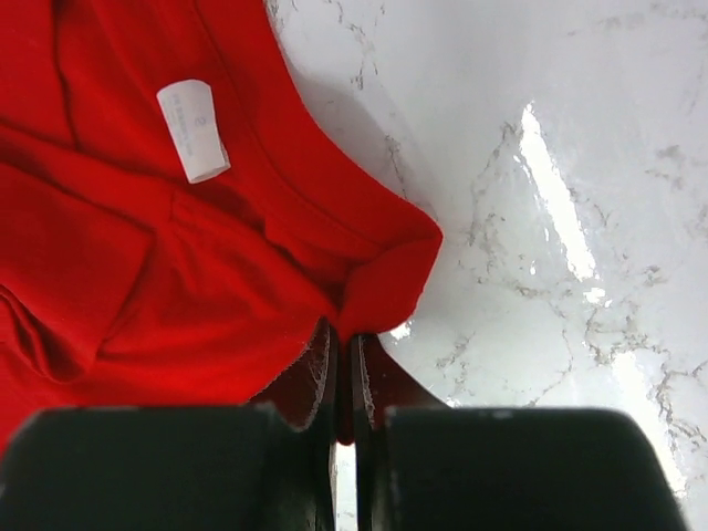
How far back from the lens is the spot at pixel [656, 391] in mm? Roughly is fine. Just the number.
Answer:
139
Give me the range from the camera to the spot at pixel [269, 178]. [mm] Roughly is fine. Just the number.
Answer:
130
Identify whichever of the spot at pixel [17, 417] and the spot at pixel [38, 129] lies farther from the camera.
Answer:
spot at pixel [17, 417]
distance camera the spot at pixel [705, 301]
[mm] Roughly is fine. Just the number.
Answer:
122
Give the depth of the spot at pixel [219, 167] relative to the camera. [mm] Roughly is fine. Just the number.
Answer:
122
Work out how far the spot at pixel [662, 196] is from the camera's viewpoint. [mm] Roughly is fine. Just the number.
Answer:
113
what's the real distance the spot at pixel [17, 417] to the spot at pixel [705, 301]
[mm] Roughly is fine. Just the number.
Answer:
273
